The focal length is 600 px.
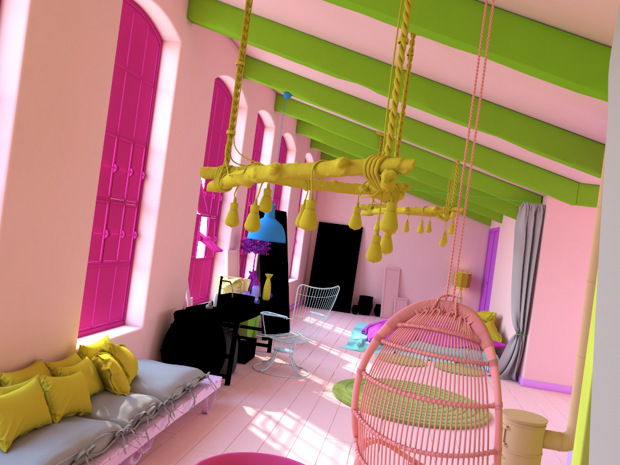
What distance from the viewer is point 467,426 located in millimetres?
6432

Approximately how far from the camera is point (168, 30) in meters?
5.86

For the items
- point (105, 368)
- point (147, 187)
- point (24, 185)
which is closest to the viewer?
point (24, 185)

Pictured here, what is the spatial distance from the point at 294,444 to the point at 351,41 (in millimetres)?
3674

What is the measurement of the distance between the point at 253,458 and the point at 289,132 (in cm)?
803

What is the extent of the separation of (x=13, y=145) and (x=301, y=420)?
3741 mm

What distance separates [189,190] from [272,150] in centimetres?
376

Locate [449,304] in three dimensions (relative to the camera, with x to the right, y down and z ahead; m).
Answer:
(0.76, 0.39, 3.24)

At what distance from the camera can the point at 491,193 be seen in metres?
9.46

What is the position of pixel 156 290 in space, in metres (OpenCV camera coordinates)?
(-1.58, 0.60, 6.22)

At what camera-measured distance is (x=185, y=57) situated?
20.2 feet

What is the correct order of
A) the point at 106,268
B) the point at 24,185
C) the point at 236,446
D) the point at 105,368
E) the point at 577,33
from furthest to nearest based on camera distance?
the point at 106,268 → the point at 236,446 → the point at 105,368 → the point at 24,185 → the point at 577,33

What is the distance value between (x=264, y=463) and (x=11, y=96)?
293 centimetres

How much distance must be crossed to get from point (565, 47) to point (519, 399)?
5.87m

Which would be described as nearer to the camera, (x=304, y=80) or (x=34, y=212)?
(x=34, y=212)

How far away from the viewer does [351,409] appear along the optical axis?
3.27 m

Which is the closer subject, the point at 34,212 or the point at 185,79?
the point at 34,212

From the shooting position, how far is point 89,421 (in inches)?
154

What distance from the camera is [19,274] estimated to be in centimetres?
397

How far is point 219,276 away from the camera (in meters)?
8.58

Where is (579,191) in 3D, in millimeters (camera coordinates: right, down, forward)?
(3327, -508, 7335)

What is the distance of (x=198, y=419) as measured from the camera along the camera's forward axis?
5619mm

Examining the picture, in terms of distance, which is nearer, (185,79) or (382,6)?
(382,6)
